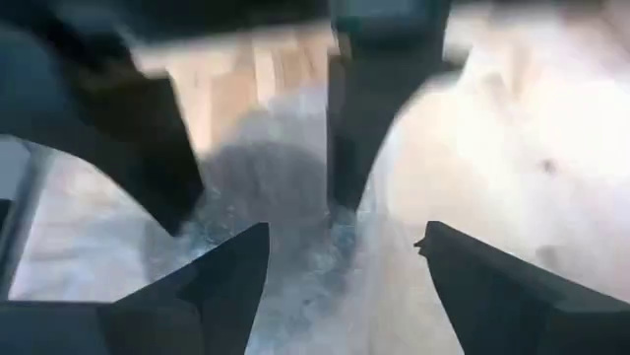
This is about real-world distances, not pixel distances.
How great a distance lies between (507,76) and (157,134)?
0.985 ft

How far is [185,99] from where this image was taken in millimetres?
305

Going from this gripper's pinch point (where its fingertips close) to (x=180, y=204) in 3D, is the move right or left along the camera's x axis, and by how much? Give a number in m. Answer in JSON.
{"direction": "left", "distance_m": 0.062}

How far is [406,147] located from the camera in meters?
0.258

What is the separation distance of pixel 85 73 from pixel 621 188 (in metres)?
0.317

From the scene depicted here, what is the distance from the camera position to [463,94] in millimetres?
281

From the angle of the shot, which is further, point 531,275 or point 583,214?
point 583,214

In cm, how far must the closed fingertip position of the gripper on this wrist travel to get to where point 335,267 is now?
11.4

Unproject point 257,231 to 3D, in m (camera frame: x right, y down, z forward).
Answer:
(-0.017, 0.016, 0.095)

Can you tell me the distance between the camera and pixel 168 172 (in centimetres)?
11.4

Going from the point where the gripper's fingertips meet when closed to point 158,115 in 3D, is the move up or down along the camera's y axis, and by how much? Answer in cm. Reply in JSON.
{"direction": "up", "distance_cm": 4.1}

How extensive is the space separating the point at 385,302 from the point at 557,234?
0.127m

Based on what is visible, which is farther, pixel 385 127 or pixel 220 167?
pixel 220 167

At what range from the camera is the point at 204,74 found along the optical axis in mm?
320

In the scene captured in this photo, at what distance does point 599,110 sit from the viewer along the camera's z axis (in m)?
0.261

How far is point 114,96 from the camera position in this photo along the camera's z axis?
93mm

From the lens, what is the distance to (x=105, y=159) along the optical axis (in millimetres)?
103

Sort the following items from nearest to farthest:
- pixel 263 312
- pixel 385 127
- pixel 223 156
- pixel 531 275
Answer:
pixel 531 275
pixel 385 127
pixel 263 312
pixel 223 156

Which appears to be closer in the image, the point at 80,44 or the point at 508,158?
the point at 80,44

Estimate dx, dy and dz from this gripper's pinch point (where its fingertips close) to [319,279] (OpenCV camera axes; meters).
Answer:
(-0.008, 0.048, 0.103)

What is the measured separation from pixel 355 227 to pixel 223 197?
0.340ft

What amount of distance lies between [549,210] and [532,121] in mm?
80

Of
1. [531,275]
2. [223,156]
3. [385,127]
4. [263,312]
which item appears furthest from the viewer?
[223,156]

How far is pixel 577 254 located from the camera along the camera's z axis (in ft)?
0.678

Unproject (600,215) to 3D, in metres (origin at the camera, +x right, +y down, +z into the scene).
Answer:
(0.197, 0.025, 0.218)

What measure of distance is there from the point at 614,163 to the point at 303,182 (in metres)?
0.234

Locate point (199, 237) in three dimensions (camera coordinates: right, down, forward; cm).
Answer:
(-8.5, 4.3, 23.3)
